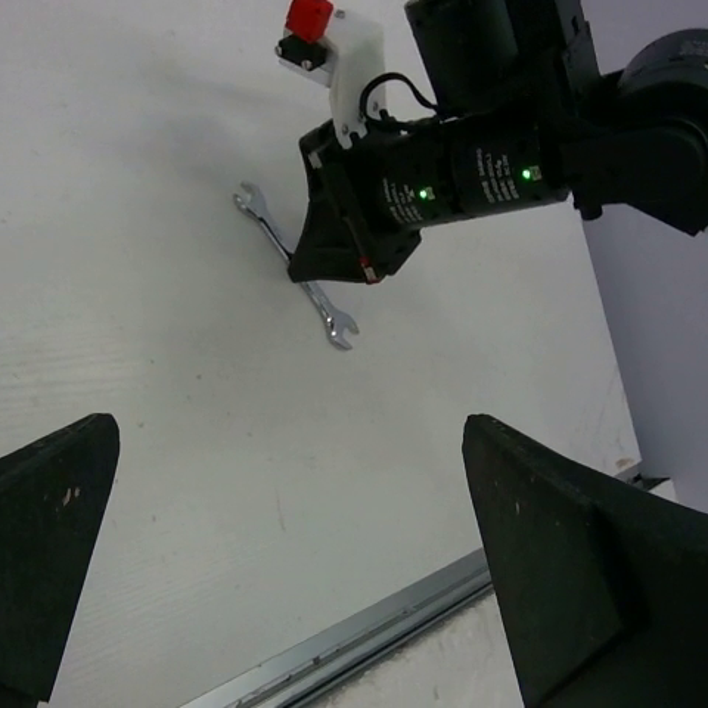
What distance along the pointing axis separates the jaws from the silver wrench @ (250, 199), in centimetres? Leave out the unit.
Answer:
26.2
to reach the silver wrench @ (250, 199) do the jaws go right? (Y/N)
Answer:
N.
